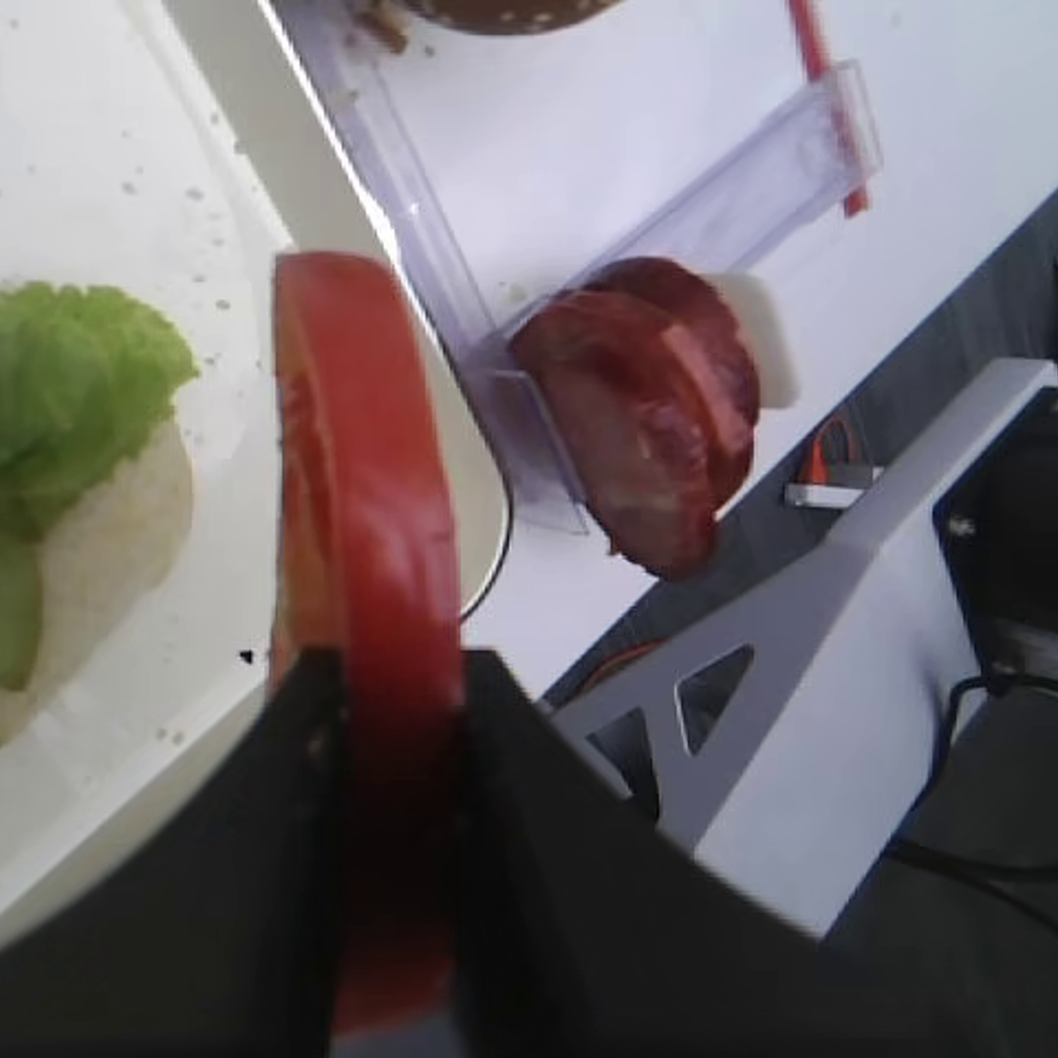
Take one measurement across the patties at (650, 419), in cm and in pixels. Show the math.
True size ~ 5.0 cm
Endpoints: (571, 459), (755, 367)
Size in the image = sqrt((755 - 571)**2 + (459 - 367)**2) = 206 px
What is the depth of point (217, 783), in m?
0.088
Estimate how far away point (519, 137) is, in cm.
28.6
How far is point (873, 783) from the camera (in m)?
0.438
